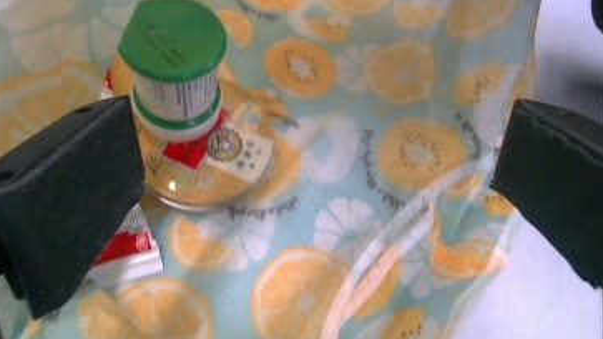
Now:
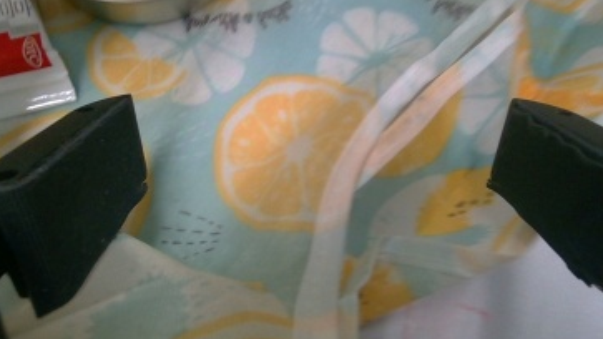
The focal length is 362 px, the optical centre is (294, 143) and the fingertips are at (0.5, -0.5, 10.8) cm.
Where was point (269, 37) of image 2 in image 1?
[284, 222]
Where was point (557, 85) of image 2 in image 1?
[458, 250]
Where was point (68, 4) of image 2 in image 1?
[157, 201]
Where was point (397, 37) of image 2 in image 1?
[361, 218]
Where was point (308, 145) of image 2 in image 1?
[311, 298]
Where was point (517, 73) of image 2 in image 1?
[433, 245]
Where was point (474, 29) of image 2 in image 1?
[406, 216]
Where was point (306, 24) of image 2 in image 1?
[306, 211]
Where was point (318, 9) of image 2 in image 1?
[312, 200]
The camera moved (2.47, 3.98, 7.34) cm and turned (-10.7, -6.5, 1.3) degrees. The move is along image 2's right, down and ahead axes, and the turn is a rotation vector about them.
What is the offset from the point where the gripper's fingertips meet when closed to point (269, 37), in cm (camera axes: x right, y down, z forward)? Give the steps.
Same point in image 1: (284, 222)
Lens distortion: small
Without the rotation = (284, 222) rotated by (10.7, 6.5, -1.3) degrees = (326, 153)
Shift in y = 153 − 37 = 116 px
Pixels from centre = 153 − 143 = 10 px
Depth = (focal length × move down − pixels from centre × move ahead) / shift = (362 × 3.98 − 10 × 7.34) / 116 = (1440.76 − 73.4) / 116 = 1367.36 / 116 = 11.8 cm
Right of the camera = (x − centre x) × depth / focal length = (269 − 294) × 11.8 / 362 = -0.8 cm
Down from the camera = (y − centre y) × depth / focal length = (37 − 143) × 11.8 / 362 = -3.5 cm
From the fingertips = (right, down, depth) − fingertips = (-0.8, -3.5, 11.8) − (0.5, -0.5, 10.8) = (-1.3, -3.0, 1.0) cm
Would the fingertips close on that exact spot? no
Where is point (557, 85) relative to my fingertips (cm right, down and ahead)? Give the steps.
Same point in image 1: (458, 250)
Lens distortion: small
Without the rotation = (458, 250) rotated by (10.7, 6.5, -1.3) degrees = (505, 179)
Shift in y = 179 − 85 = 94 px
Pixels from centre = 179 − 143 = 36 px
Depth = (focal length × move down − pixels from centre × move ahead) / shift = (362 × 3.98 − 36 × 7.34) / 94 = (1440.76 − 264.24) / 94 = 1176.52 / 94 = 12.5 cm
Right of the camera = (x − centre x) × depth / focal length = (557 − 294) × 12.5 / 362 = 9.1 cm
Down from the camera = (y − centre y) × depth / focal length = (85 − 143) × 12.5 / 362 = -2.0 cm
From the fingertips = (right, down, depth) − fingertips = (9.1, -2.0, 12.5) − (0.5, -0.5, 10.8) = (8.6, -1.5, 1.7) cm
Would the fingertips close on that exact spot? no
